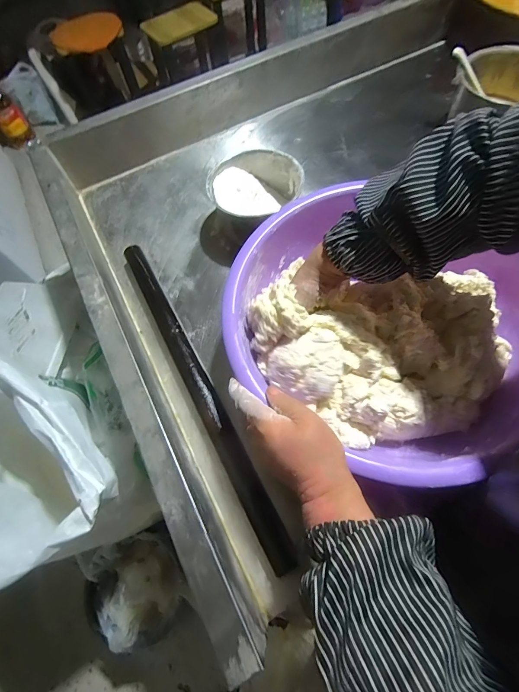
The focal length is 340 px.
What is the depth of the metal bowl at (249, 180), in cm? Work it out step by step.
Edges: (206, 182), (303, 182)
Physical span: about 16.2 cm
Span in pixels = 303 - 206 = 97 px
Distance = focal length * physical span / span in pixels = 340 * 16.2 / 97 = 56.8 cm
